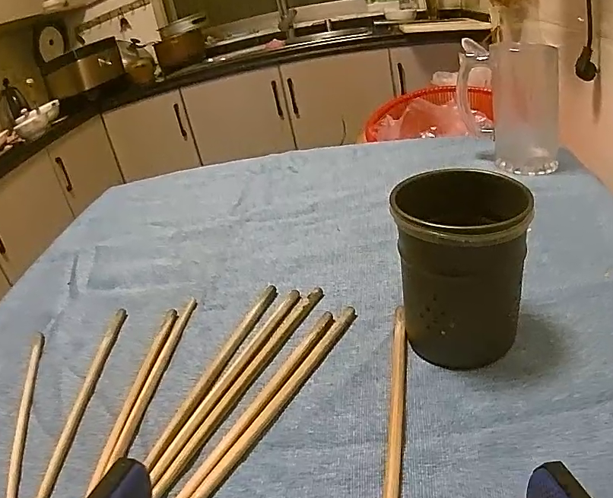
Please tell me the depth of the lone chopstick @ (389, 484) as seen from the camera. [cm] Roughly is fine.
21
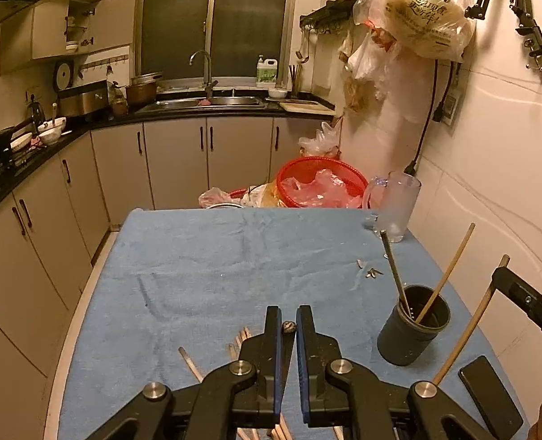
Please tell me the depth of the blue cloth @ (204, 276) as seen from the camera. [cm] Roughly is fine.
47
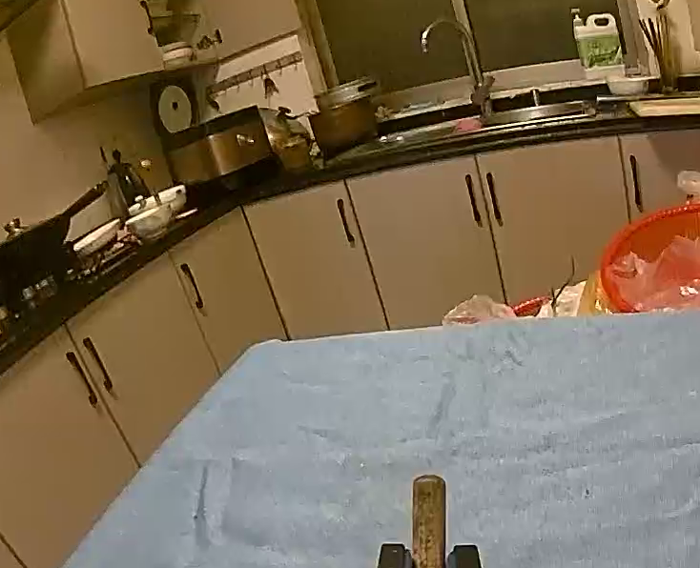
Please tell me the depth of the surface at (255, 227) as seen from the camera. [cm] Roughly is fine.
179
